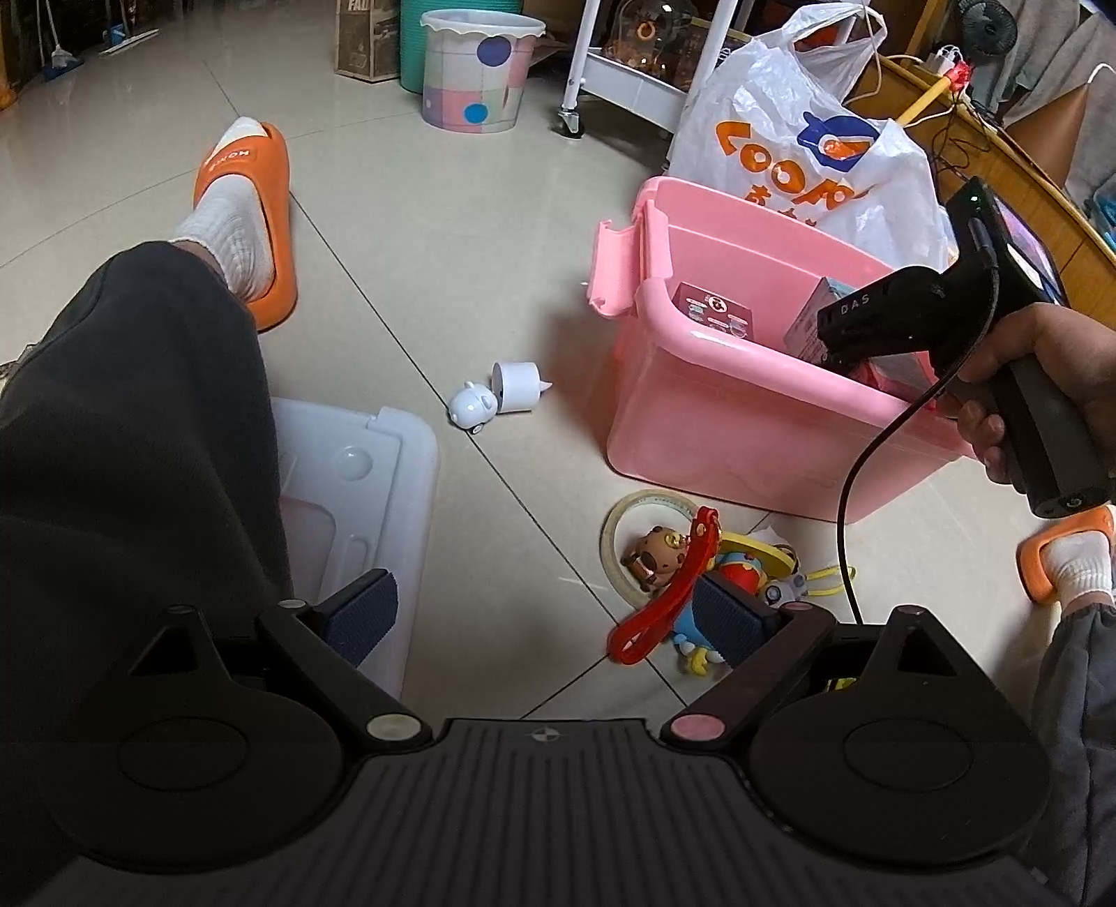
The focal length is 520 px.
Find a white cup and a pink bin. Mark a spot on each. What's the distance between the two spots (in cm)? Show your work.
White cup: at (518, 386), depth ≈ 36.1 cm
Pink bin: at (733, 426), depth ≈ 29.5 cm
Gap across the image ≈ 13.4 cm
Depth gap = 36.1 - 29.5 = 6.6 cm
Distance = √(gap across the image² + depth gap²) = √(13.4² + 6.6²) = 14.9 cm
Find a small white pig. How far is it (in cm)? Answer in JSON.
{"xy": [473, 407], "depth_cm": 35.6}
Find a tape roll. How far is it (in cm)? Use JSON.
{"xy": [628, 517], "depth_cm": 35.2}
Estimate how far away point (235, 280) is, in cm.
32.6
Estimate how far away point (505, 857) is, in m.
0.040
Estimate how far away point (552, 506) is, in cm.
34.9
